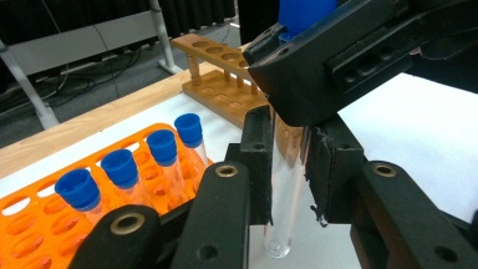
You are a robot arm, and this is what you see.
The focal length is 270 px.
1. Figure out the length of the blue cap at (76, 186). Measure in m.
0.023
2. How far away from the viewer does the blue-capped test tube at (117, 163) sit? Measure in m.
0.146
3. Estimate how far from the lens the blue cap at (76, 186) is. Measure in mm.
140
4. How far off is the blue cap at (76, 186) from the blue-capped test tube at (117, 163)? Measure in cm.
2.2
